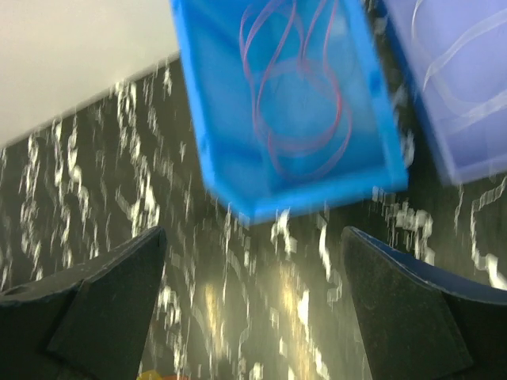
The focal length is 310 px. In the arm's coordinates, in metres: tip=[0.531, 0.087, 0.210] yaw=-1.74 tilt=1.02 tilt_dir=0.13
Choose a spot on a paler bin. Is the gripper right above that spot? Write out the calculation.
Paler bin: pixel (468, 87)
Where the gripper would land: (338, 225)
Offset right in the picture ≈ 0.121 m
Offset up in the picture ≈ 0.120 m
Picture right, in the arm's axes = (cos(yaw), sin(yaw)) = (cos(-1.74), sin(-1.74)) = (-0.168, -0.986)
Picture up, in the arm's axes = (-sin(yaw), cos(yaw)) = (0.986, -0.168)
Move = offset right × picture right + offset up × picture up = 0.121 × (-0.168, -0.986) + 0.120 × (0.986, -0.168) = (0.098, -0.139) m
Target = tip + move = (0.531, 0.087) + (0.098, -0.139) = (0.629, -0.052) m
Distance to move = √(0.098² + (-0.139)²) = 0.170 m
Lined up (within 0.02 m)? 0.170 ≥ 0.02, so no
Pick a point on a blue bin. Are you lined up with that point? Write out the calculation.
Blue bin: pixel (317, 194)
Where the gripper would land: (338, 225)
Offset right in the picture ≈ -0.005 m
Offset up in the picture ≈ 0.028 m
Picture right, in the arm's axes = (cos(yaw), sin(yaw)) = (cos(-1.74), sin(-1.74)) = (-0.168, -0.986)
Picture up, in the arm's axes = (-sin(yaw), cos(yaw)) = (0.986, -0.168)
Move = offset right × picture right + offset up × picture up = -0.005 × (-0.168, -0.986) + 0.028 × (0.986, -0.168) = (0.028, 0.000) m
Target = tip + move = (0.531, 0.087) + (0.028, 0.000) = (0.559, 0.087) m
Distance to move = √(0.028² + 0.000²) = 0.028 m
Lined up (within 0.02 m)? 0.028 ≥ 0.02, so no
